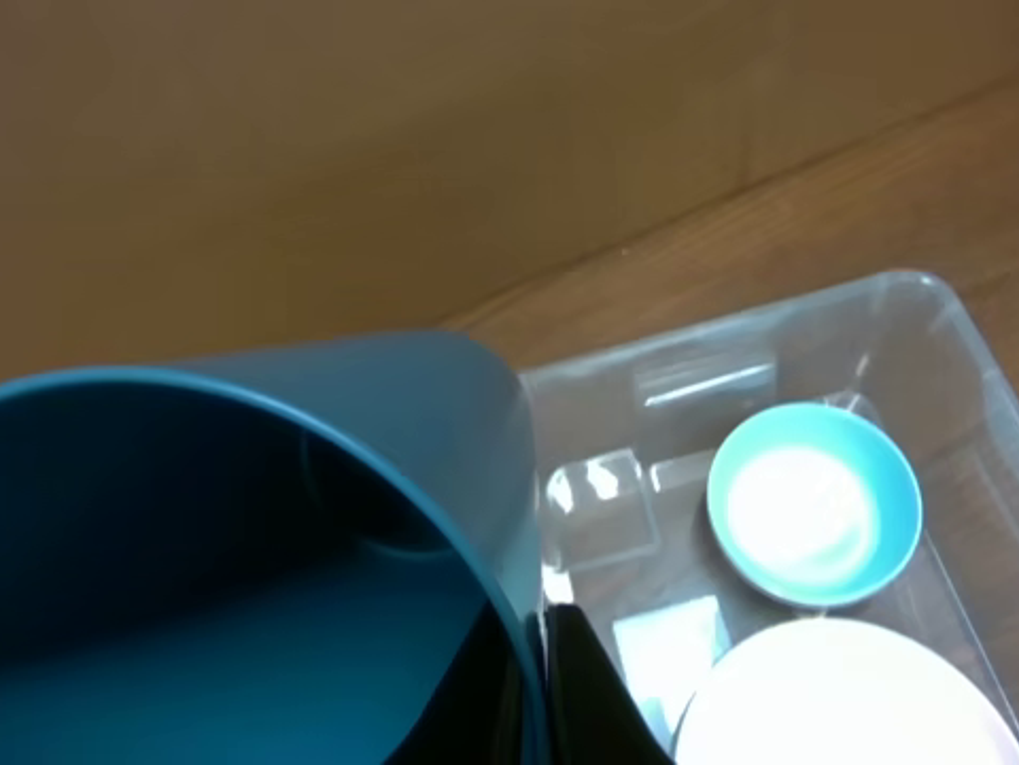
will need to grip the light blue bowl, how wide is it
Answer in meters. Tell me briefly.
The light blue bowl is roughly 0.121 m across.
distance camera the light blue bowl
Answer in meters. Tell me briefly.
The light blue bowl has a depth from the camera of 0.445 m.
